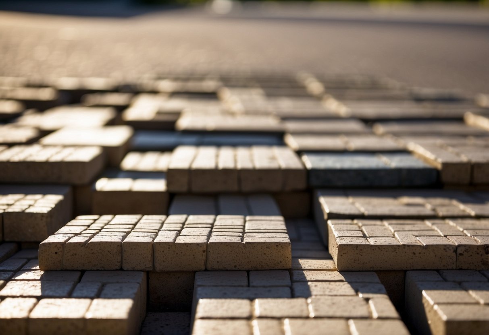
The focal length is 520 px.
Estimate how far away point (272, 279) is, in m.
2.641
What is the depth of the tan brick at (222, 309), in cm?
232.6
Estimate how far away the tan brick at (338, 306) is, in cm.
235.7
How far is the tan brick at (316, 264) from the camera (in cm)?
285.7
